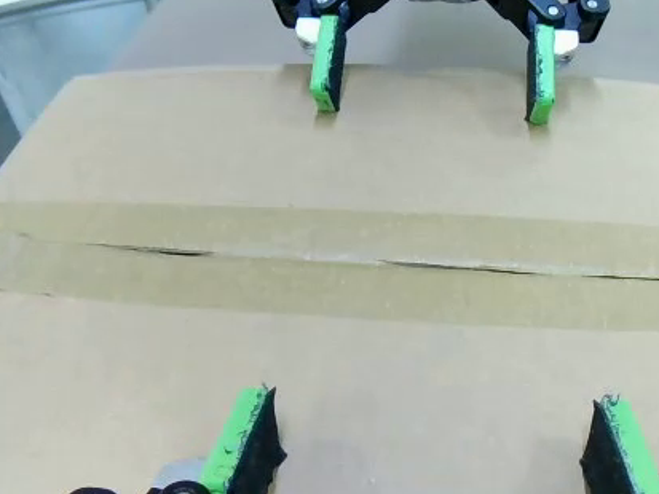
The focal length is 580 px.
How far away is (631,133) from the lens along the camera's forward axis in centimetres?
22.4

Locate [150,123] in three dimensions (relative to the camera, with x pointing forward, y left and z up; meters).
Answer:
(0.266, 0.087, 0.059)

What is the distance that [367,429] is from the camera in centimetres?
15.4

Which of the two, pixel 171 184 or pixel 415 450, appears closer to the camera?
pixel 415 450

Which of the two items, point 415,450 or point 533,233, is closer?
point 415,450

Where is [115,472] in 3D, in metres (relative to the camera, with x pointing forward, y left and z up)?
(0.150, 0.063, -0.063)

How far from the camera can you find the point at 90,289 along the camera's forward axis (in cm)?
20.2

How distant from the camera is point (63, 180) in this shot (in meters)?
0.25

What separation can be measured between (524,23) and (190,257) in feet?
0.57

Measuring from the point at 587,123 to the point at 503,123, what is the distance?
0.04 metres

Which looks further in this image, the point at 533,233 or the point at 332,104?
the point at 332,104

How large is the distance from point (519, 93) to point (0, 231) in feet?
0.79

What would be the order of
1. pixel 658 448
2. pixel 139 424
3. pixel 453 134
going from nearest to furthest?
pixel 658 448 → pixel 139 424 → pixel 453 134

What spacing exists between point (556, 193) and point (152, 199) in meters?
0.16

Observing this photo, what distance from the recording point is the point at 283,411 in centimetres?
16.1

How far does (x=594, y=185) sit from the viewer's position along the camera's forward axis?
0.674ft

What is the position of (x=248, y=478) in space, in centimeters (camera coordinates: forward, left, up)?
(11.4, 1.8, -4.8)

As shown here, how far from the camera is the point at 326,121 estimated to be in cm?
24.8

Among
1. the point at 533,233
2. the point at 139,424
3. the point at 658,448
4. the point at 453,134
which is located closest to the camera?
the point at 658,448

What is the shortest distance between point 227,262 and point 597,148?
154mm

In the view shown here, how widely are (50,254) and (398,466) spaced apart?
0.523 feet

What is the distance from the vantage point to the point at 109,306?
0.20 meters

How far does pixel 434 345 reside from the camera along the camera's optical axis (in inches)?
6.67
